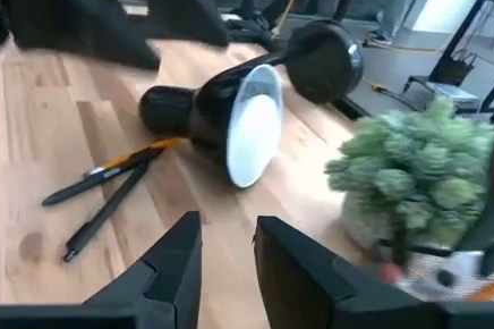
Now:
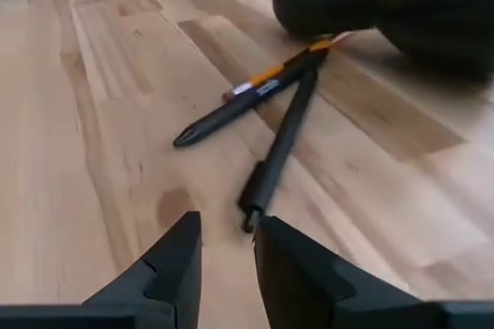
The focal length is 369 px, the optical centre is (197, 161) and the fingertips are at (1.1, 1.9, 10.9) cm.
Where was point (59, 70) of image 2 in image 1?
out of view
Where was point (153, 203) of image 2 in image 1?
[19, 240]
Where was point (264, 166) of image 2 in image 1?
[89, 224]
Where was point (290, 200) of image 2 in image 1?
[97, 246]
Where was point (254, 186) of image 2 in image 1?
[77, 236]
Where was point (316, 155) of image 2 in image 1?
[123, 221]
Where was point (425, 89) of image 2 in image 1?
[207, 185]
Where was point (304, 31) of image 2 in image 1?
[154, 130]
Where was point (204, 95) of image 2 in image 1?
[73, 170]
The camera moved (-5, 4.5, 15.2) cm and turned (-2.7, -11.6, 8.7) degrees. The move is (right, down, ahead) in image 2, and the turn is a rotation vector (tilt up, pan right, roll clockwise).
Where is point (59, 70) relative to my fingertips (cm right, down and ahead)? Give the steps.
Same point in image 1: out of view, so can't triangulate
Depth ≈ 27.2 cm
Right of the camera = (x - centre x) · depth / focal length = (59 - 197) · 27.2 / 369 = -10.2 cm
Down from the camera = (y - centre y) · depth / focal length = (70 - 161) · 27.2 / 369 = -6.7 cm
From the fingertips = (right, down, depth) - fingertips = (-10.2, -6.7, 27.2) - (1.1, 1.9, 10.9) = (-11.3, -8.6, 16.3) cm
Between the fingers? no
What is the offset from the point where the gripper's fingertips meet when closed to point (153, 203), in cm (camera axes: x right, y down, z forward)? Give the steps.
Same point in image 1: (19, 240)
Lens distortion: small
Corrected for the turn = (19, 240) rotated by (2.7, 11.6, -8.7) degrees = (116, 236)
Shift in x = 116 - 153 = -37 px
Pixels from centre = 116 - 197 = -81 px
Depth = (focal length · move right - pixels from centre · move ahead) / shift = (369 · (-5) - (-81) · 15.2) / (-37) = (-1845 - (-1231.2)) / (-37) = -613.8 / (-37) = 16.6 cm
Right of the camera = (x - centre x) · depth / focal length = (153 - 197) · 16.6 / 369 = -2.0 cm
Down from the camera = (y - centre y) · depth / focal length = (203 - 161) · 16.6 / 369 = 1.9 cm
From the fingertips = (right, down, depth) - fingertips = (-2.0, 1.9, 16.6) - (1.1, 1.9, 10.9) = (-3.1, 0.0, 5.7) cm
Between the fingers? no
